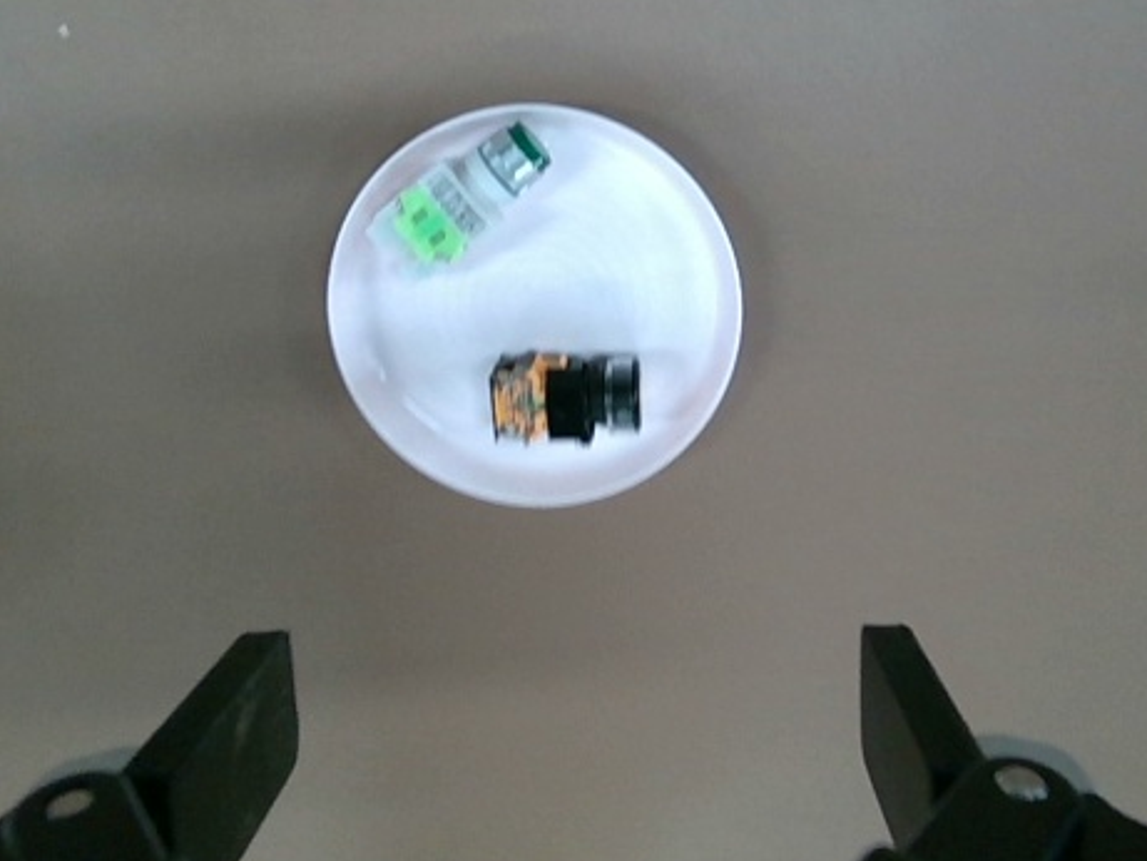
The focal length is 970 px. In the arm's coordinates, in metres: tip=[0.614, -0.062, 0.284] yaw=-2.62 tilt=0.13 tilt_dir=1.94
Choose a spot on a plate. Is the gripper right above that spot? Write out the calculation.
Plate: pixel (610, 260)
Where the gripper would land: (621, 274)
Gap right in the picture ≈ -0.005 m
Gap up in the picture ≈ 0.006 m
Picture right, in the arm's axes = (cos(yaw), sin(yaw)) = (cos(-2.62), sin(-2.62)) = (-0.867, -0.498)
Picture up, in the arm's axes = (-sin(yaw), cos(yaw)) = (0.498, -0.867)
Move = gap right · picture right + gap up · picture up = -0.005 · (-0.867, -0.498) + 0.006 · (0.498, -0.867) = (0.007, -0.003) m
New position = tip + move = (0.614, -0.062) + (0.007, -0.003) = (0.621, -0.065) m
Length of the move = √(0.007² + (-0.003)²) = 0.008 m
Lined up (within 0.02 m)? 0.008 < 0.02, so yes
